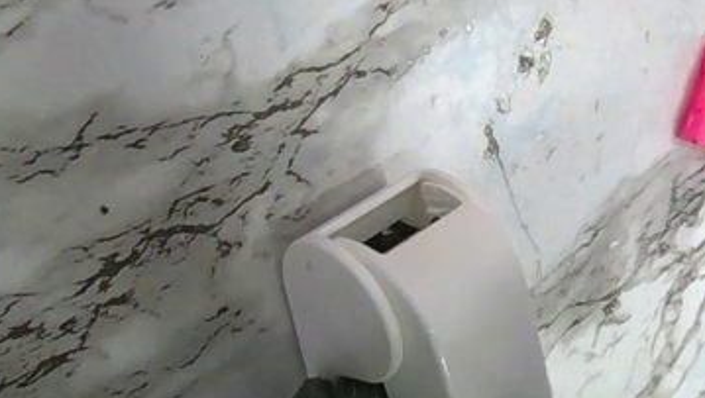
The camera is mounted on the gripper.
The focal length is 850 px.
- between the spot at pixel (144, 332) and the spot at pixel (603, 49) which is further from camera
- The spot at pixel (603, 49).
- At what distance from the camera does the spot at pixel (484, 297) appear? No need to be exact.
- Roughly 126 millimeters.
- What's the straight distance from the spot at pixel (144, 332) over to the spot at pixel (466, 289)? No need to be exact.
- Roughly 49 millimeters.
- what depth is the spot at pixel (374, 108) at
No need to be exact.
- Roughly 145 millimeters.
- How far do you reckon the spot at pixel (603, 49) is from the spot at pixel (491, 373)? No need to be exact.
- Roughly 85 millimeters.
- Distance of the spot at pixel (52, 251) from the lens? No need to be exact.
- Roughly 116 millimeters.
